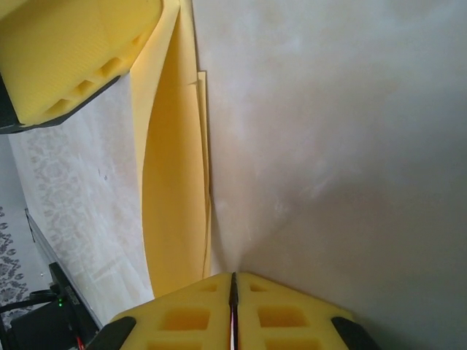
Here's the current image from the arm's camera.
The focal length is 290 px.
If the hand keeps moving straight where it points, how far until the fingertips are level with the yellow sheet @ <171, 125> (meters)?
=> Roughly 0.023 m
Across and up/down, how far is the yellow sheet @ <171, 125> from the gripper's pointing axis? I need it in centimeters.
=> 2.1 cm left and 4.7 cm up
